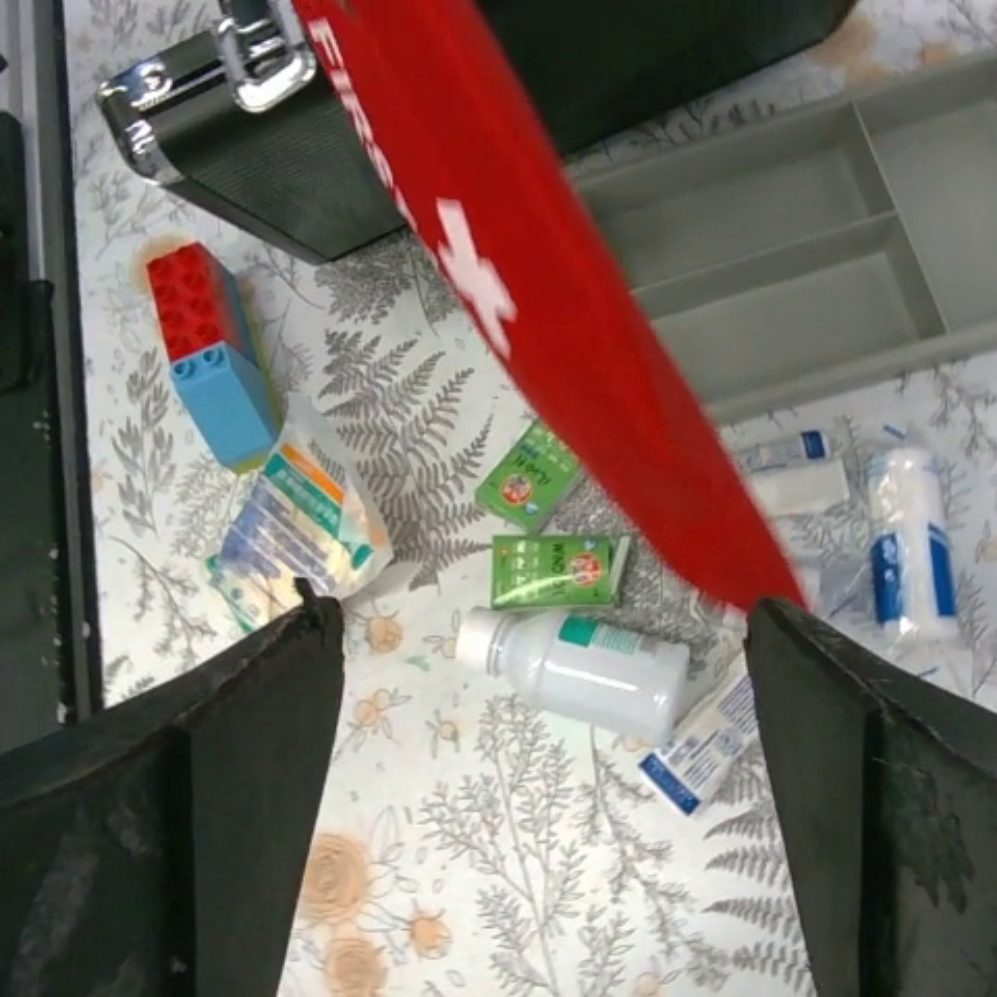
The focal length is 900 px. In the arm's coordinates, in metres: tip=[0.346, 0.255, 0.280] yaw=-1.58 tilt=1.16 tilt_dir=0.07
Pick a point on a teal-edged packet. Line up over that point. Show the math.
Teal-edged packet: pixel (549, 570)
Going straight down, the gripper lands at: (652, 708)
Gap right in the picture ≈ -0.047 m
Gap up in the picture ≈ 0.065 m
Picture right, in the arm's axes = (cos(yaw), sin(yaw)) = (cos(-1.58), sin(-1.58)) = (-0.009, -1.000)
Picture up, in the arm's axes = (-sin(yaw), cos(yaw)) = (1.000, -0.009)
Move = gap right × picture right + gap up × picture up = -0.047 × (-0.009, -1.000) + 0.065 × (1.000, -0.009) = (0.065, 0.046) m
Goal = tip + move = (0.346, 0.255) + (0.065, 0.046) = (0.411, 0.301) m
Distance to move = √(0.065² + 0.046²) = 0.080 m
Lined up before moving (within 0.02 m)? 0.080 ≥ 0.02, so no
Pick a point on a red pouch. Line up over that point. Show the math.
Red pouch: pixel (445, 61)
Going straight down, the gripper lands at: (652, 708)
Gap right in the picture ≈ -0.009 m
Gap up in the picture ≈ 0.083 m
Picture right, in the arm's axes = (cos(yaw), sin(yaw)) = (cos(-1.58), sin(-1.58)) = (-0.009, -1.000)
Picture up, in the arm's axes = (-sin(yaw), cos(yaw)) = (1.000, -0.009)
Move = gap right × picture right + gap up × picture up = -0.009 × (-0.009, -1.000) + 0.083 × (1.000, -0.009) = (0.083, 0.008) m
Goal = tip + move = (0.346, 0.255) + (0.083, 0.008) = (0.429, 0.263) m
Distance to move = √(0.083² + 0.008²) = 0.083 m
Lined up before moving (within 0.02 m)? 0.083 ≥ 0.02, so no
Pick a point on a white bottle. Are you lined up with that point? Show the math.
White bottle: pixel (593, 674)
Going straight down, the gripper lands at: (652, 708)
Gap right in the picture ≈ -0.024 m
Gap up in the picture ≈ 0.015 m
Picture right, in the arm's axes = (cos(yaw), sin(yaw)) = (cos(-1.58), sin(-1.58)) = (-0.009, -1.000)
Picture up, in the arm's axes = (-sin(yaw), cos(yaw)) = (1.000, -0.009)
Move = gap right × picture right + gap up × picture up = -0.024 × (-0.009, -1.000) + 0.015 × (1.000, -0.009) = (0.015, 0.024) m
Goal = tip + move = (0.346, 0.255) + (0.015, 0.024) = (0.361, 0.279) m
Distance to move = √(0.015² + 0.024²) = 0.028 m
Lined up (within 0.02 m)? 0.028 ≥ 0.02, so no
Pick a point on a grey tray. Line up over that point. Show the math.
Grey tray: pixel (879, 233)
Going straight down, the gripper lands at: (652, 708)
Gap right in the picture ≈ 0.117 m
Gap up in the picture ≈ 0.226 m
Picture right, in the arm's axes = (cos(yaw), sin(yaw)) = (cos(-1.58), sin(-1.58)) = (-0.009, -1.000)
Picture up, in the arm's axes = (-sin(yaw), cos(yaw)) = (1.000, -0.009)
Move = gap right × picture right + gap up × picture up = 0.117 × (-0.009, -1.000) + 0.226 × (1.000, -0.009) = (0.225, -0.119) m
Goal = tip + move = (0.346, 0.255) + (0.225, -0.119) = (0.571, 0.136) m
Distance to move = √(0.225² + (-0.119)²) = 0.255 m
Lined up before moving (within 0.02 m)? 0.255 ≥ 0.02, so no
